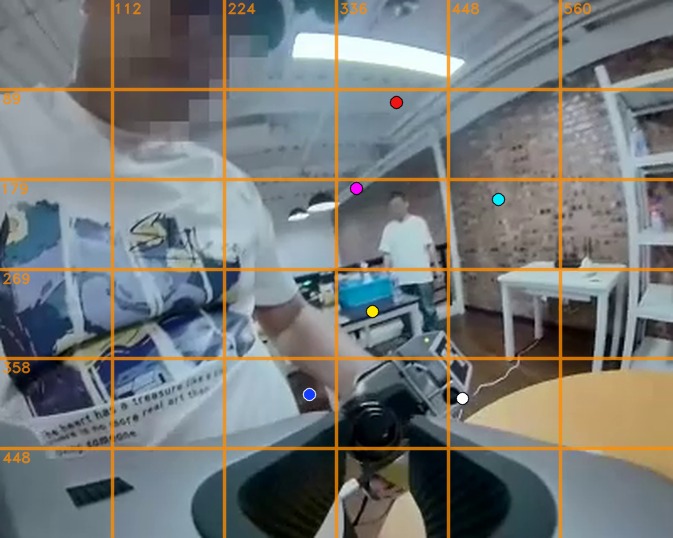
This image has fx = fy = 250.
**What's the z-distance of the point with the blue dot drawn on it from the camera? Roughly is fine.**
212 cm

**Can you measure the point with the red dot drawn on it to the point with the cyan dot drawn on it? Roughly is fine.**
182 cm

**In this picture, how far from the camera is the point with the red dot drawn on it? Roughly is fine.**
296 cm

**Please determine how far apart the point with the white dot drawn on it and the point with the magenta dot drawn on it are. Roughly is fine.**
565 cm

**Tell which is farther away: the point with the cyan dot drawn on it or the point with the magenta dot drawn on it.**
the point with the magenta dot drawn on it

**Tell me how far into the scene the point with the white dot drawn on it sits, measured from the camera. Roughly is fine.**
21 cm

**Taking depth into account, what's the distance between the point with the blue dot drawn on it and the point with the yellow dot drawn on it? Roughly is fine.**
109 cm

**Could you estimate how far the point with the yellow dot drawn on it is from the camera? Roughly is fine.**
162 cm

